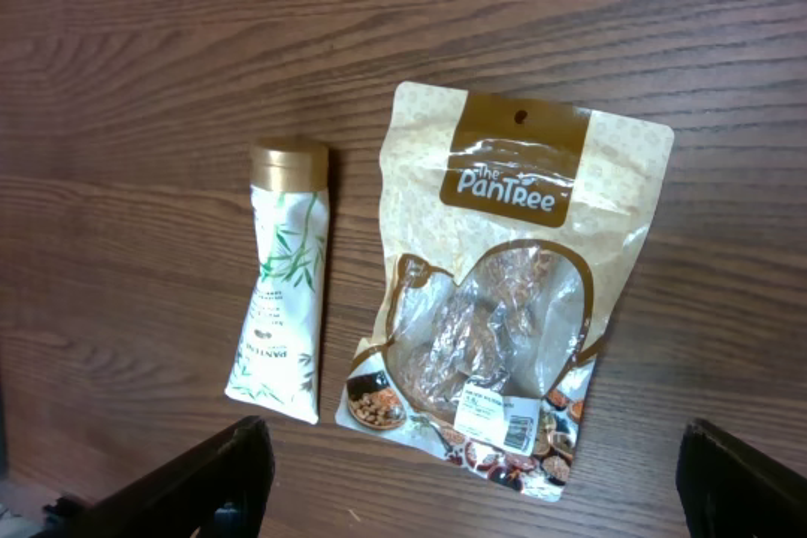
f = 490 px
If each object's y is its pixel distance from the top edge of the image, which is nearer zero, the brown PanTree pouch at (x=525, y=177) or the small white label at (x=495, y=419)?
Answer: the brown PanTree pouch
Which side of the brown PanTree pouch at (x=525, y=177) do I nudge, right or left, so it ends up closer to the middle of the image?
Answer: right
